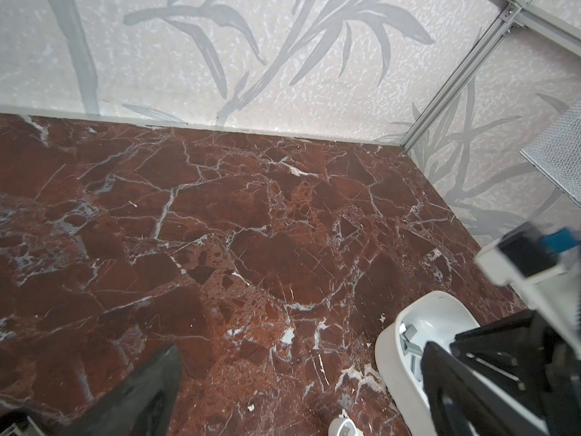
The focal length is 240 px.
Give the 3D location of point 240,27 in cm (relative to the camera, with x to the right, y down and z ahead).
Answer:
(-8.1, -29.0, 40.0)

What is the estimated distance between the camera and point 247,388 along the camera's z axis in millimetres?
260

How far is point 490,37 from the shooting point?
1.890ft

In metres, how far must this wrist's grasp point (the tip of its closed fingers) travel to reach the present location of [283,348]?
0.223

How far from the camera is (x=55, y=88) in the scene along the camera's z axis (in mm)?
373

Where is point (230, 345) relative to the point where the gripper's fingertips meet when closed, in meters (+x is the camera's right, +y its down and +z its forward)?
(-0.070, 0.083, 0.183)

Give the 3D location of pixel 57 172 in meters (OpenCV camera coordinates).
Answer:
(-0.293, -0.053, 0.319)

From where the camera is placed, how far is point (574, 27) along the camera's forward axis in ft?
1.508

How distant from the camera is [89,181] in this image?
32.8 centimetres

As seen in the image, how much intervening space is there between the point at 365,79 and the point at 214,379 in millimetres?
611

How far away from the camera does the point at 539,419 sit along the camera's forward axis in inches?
7.50

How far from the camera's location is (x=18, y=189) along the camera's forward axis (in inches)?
11.53

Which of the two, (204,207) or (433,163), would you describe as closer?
(204,207)

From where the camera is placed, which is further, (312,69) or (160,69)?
(312,69)

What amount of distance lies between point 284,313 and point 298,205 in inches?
7.22

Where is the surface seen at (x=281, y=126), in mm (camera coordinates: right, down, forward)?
(-19, -201, 575)

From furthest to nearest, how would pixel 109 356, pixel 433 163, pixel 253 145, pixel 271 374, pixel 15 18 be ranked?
pixel 433 163, pixel 253 145, pixel 15 18, pixel 271 374, pixel 109 356

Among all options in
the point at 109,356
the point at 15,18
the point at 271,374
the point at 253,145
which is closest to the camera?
the point at 109,356

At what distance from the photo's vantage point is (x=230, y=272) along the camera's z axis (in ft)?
1.065

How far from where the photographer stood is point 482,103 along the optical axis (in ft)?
2.042

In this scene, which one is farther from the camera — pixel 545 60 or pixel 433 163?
pixel 433 163

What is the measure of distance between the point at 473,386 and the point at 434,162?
809 mm

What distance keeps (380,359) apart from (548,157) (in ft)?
1.604

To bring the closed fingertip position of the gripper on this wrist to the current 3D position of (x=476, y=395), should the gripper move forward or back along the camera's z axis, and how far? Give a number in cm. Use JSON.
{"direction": "back", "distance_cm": 3.0}

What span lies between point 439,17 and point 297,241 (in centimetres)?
55.3

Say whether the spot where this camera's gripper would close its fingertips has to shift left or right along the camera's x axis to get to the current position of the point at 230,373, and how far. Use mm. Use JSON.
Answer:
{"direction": "left", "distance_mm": 66}

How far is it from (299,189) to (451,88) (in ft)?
1.830
